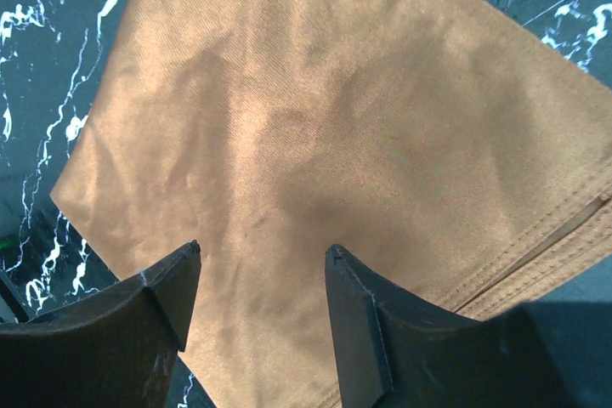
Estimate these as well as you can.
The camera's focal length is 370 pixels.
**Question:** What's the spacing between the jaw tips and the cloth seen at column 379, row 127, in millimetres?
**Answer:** 78 millimetres

